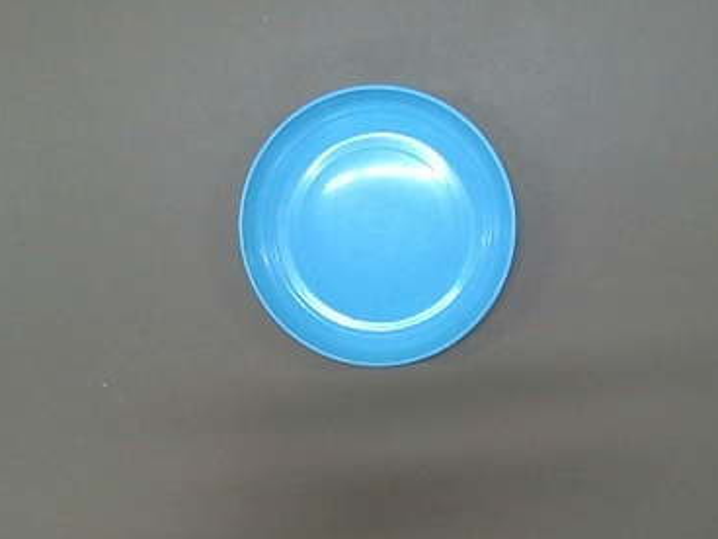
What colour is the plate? The plate is bright blue.
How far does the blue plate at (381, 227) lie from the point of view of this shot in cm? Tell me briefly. The camera sees the blue plate at (381, 227) at a depth of 55.9 cm.
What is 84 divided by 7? 84 divided by 7 is 12.
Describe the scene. A single round, shiny dish sits on a plain, flat surface, seen from above. Light reflects off its inner rim and center. Nothing else stands out around it.
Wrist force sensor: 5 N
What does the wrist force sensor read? The wrist force sensor reads 5 N.
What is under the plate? A plain grey surface
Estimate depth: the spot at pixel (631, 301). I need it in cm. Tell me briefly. In this image, the depth of the spot at pixel (631, 301) is roughly 55.4 cm.
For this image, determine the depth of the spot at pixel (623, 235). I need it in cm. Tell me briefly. The spot at pixel (623, 235) has a depth from the camera of 55.2 cm.
